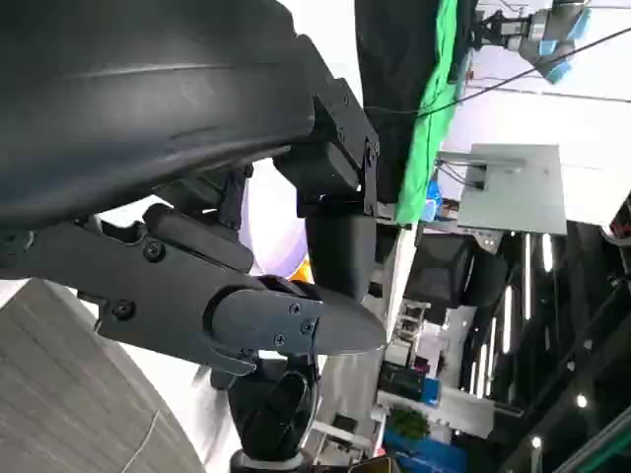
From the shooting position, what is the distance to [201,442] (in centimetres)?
35.9

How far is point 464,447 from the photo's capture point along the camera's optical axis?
493.2 centimetres

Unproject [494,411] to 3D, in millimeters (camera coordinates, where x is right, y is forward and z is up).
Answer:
(2185, 4842, -2192)

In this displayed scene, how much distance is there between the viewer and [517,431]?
4.648 meters

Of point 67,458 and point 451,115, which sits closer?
point 67,458

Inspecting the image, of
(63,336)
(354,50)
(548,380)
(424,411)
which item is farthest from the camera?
(424,411)

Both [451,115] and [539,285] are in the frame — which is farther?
[539,285]

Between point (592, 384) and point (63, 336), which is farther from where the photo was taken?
point (592, 384)

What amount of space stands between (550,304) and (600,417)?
1.518 m

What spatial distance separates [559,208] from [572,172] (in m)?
1.077

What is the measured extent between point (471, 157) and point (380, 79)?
869 mm

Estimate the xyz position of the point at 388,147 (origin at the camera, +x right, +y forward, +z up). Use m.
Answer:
(0.171, 0.975, 0.229)

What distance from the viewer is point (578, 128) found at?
2.050 m

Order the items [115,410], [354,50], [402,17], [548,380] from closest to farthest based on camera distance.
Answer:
[354,50] → [402,17] → [115,410] → [548,380]

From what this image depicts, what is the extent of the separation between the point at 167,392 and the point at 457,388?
5.572 metres

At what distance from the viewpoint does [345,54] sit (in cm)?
53.4

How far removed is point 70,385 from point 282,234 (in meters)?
1.074

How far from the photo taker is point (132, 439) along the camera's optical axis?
145.0 centimetres

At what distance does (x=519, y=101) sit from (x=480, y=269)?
93.8 cm

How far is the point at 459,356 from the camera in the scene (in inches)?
207.82

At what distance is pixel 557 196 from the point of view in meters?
1.385

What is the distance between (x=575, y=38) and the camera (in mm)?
1084

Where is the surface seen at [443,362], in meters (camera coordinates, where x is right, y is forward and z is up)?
(1.673, 5.290, -1.704)
